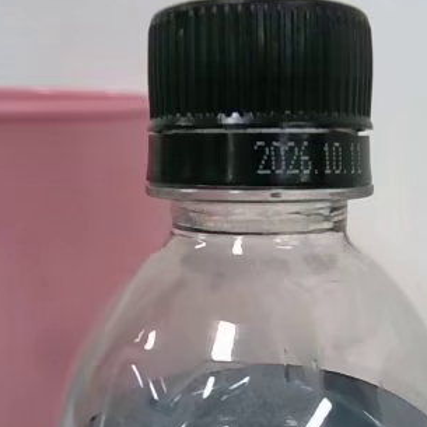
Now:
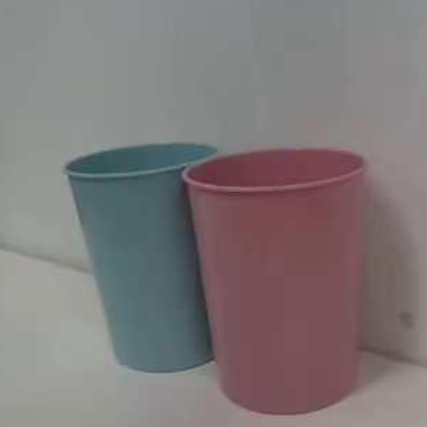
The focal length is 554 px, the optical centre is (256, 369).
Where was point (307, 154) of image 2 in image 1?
[69, 101]
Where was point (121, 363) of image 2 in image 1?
out of view
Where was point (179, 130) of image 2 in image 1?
out of view
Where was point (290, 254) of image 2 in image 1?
out of view
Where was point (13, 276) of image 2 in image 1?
out of view
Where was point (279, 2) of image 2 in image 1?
out of view
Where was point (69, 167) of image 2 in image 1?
out of view
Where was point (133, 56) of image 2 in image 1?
out of view
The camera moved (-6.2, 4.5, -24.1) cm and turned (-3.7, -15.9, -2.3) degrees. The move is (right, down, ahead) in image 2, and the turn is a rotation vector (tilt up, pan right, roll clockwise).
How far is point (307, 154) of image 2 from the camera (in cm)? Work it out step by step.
Match in image 1: (69, 101)
Lens distortion: too large to triangulate
Depth by eye: about 54.5 cm
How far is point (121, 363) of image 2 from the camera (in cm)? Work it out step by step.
Match in image 1: out of view, so can't triangulate
Depth by eye: about 64.4 cm
